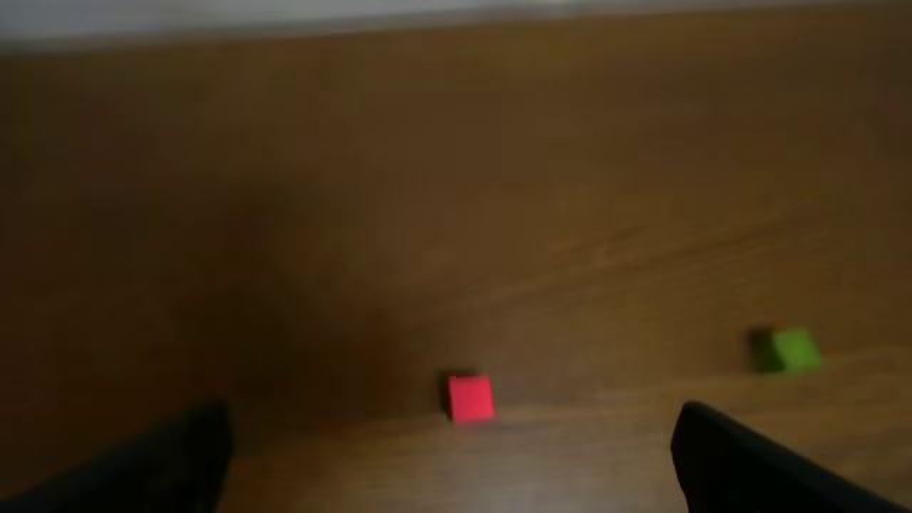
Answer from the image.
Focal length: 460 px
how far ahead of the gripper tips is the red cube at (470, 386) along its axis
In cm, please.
16.5 centimetres
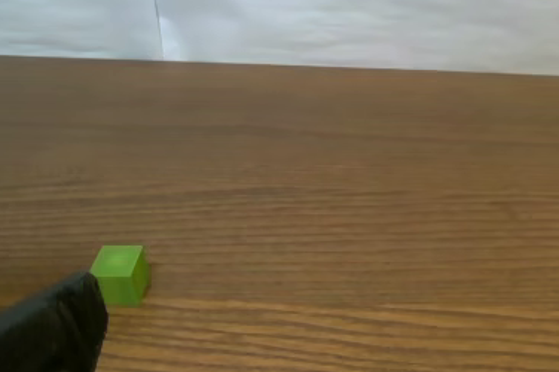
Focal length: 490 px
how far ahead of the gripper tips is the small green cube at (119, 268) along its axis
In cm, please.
15.5 centimetres
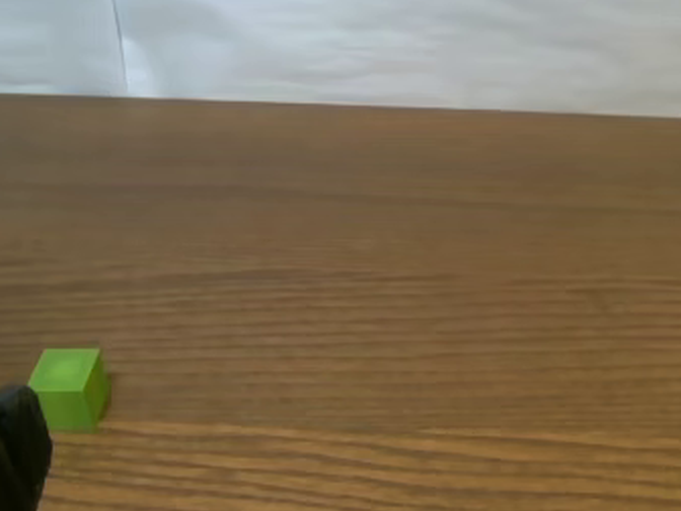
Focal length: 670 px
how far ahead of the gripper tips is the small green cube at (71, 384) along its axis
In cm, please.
15.2 centimetres
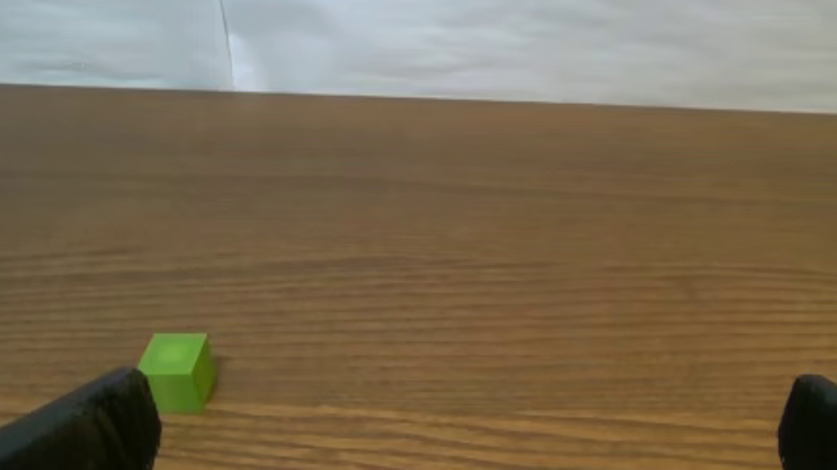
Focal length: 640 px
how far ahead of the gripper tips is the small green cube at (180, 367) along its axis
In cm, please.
15.2 centimetres
